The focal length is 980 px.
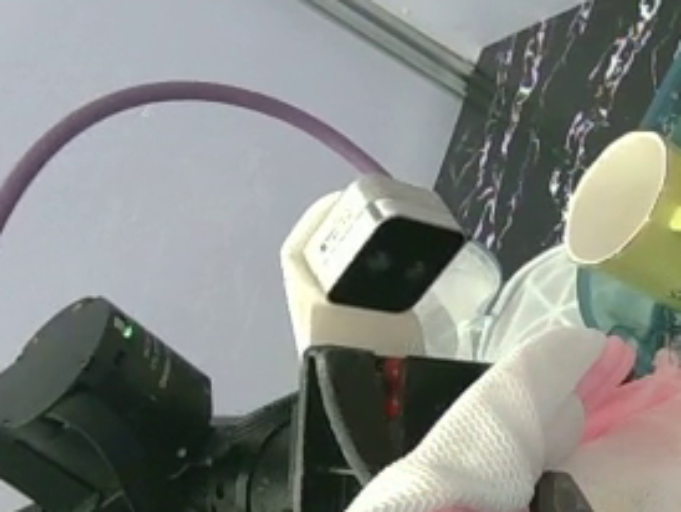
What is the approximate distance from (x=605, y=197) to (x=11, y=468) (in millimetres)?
336

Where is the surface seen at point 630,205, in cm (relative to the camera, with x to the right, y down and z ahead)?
(15.6, -2.8, 51.3)

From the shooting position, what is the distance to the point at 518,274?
2.433 ft

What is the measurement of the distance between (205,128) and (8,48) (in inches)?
6.86

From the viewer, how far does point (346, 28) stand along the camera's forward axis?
1.044m

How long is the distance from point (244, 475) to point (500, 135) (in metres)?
0.645

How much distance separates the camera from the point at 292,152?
100.8 centimetres

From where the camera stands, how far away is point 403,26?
3.470ft

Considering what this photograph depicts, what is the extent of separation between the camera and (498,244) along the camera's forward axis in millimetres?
855

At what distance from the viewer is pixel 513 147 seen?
901mm

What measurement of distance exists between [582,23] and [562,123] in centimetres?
10.8

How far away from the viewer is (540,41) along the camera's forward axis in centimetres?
94.4

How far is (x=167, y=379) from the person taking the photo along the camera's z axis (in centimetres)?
35.6

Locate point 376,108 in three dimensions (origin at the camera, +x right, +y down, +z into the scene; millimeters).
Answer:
(41, -154, 1055)

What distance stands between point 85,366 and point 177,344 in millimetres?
613

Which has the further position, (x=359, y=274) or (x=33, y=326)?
(x=33, y=326)

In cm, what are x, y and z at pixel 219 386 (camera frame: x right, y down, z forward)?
(-11.2, 12.5, 95.4)

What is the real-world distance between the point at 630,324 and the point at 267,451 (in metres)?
0.281

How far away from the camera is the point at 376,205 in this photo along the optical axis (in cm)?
33.2
